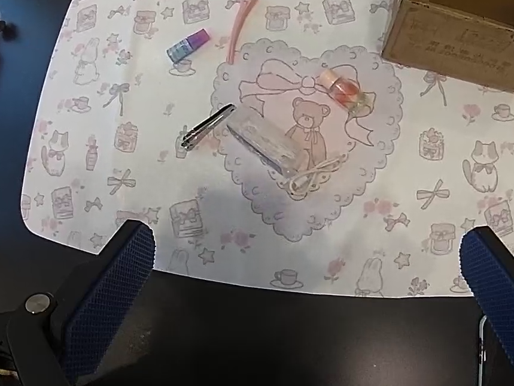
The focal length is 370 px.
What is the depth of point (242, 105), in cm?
43.7
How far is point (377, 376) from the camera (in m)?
0.391
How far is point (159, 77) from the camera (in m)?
0.444
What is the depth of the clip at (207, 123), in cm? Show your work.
Physical span: about 7.9 cm
Endpoints: (181, 147), (231, 103)
Apparent span = sqrt((231 - 181)^2 + (147 - 103)^2) = 67 px
Distance from the camera = focal length * physical span / apparent span = 370 * 7.9 / 67 = 43.6 cm
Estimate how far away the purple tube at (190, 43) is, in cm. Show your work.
Physical span: about 5.8 cm
Endpoints: (169, 59), (207, 32)
Apparent span = sqrt((207 - 169)^2 + (59 - 32)^2) = 47 px
Distance from the camera = focal length * physical span / apparent span = 370 * 5.8 / 47 = 45.7 cm
